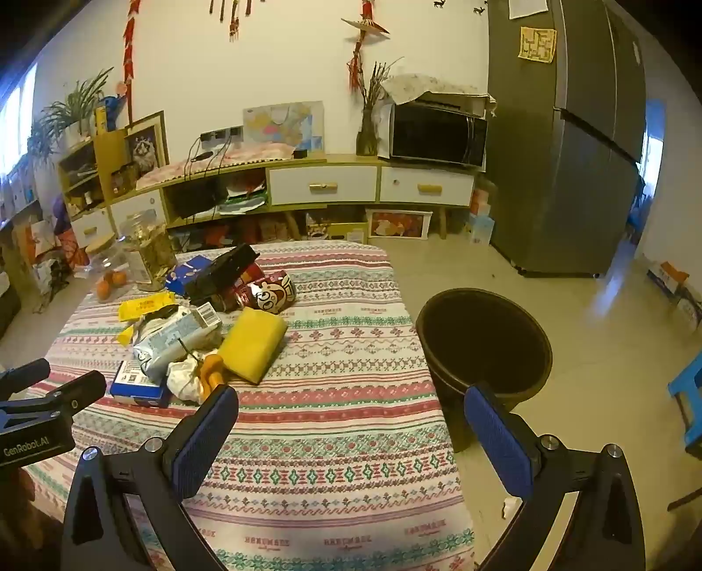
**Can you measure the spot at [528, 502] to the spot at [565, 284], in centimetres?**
148.2 centimetres

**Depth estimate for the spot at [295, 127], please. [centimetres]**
110.2 centimetres

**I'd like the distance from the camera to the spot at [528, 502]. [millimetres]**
45 millimetres

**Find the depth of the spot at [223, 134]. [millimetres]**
1036 millimetres

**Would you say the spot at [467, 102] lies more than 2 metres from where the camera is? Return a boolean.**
False

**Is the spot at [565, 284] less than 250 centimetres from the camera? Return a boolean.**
True

